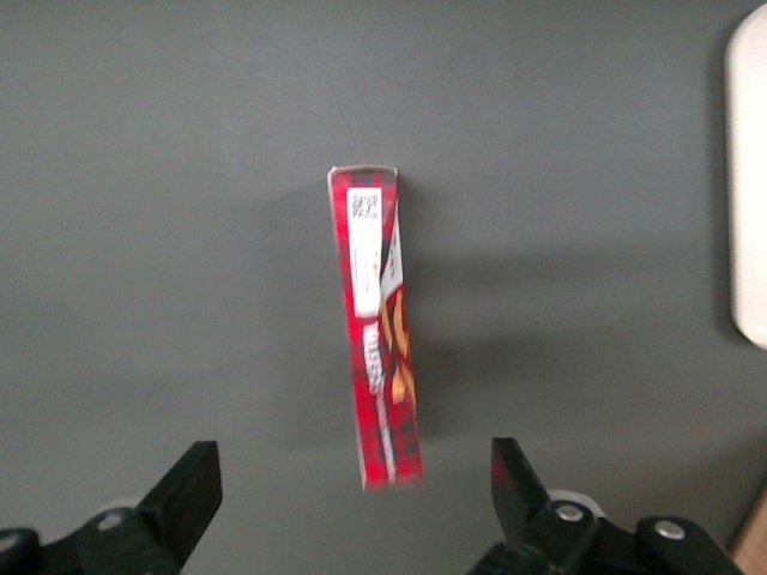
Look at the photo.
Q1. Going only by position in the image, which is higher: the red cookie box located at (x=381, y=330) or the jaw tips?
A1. The red cookie box located at (x=381, y=330) is higher in the image.

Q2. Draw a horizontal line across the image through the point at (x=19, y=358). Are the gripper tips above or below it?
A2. In the image, the gripper tips are below the point at (x=19, y=358).

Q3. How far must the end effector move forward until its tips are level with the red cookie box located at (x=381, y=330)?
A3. 0.136 metres or so.

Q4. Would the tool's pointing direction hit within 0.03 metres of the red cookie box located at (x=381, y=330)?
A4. Yes

